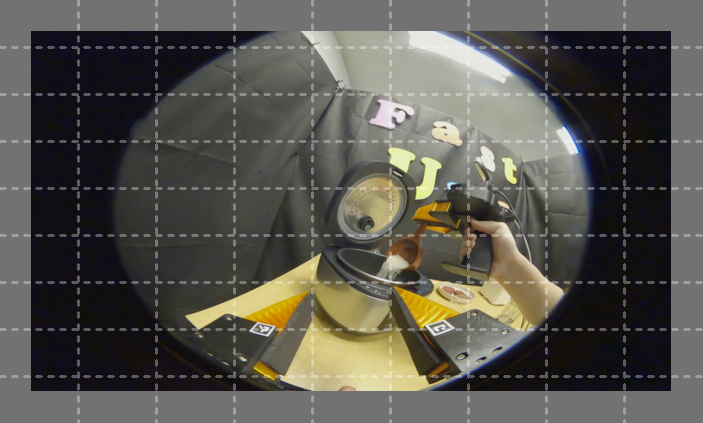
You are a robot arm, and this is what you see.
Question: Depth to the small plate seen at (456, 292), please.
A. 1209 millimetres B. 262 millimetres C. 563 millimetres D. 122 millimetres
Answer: C

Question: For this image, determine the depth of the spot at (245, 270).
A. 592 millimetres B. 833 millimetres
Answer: A

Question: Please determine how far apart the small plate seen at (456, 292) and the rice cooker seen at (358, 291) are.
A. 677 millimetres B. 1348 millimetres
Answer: A

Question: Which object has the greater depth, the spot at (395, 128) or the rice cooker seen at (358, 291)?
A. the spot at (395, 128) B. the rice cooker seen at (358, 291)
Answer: A

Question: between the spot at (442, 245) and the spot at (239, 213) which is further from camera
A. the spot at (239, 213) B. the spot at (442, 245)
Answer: B

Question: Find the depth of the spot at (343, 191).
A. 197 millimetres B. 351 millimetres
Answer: B

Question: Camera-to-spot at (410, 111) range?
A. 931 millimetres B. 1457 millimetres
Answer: A

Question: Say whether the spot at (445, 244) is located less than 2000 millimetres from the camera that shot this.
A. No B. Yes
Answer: B

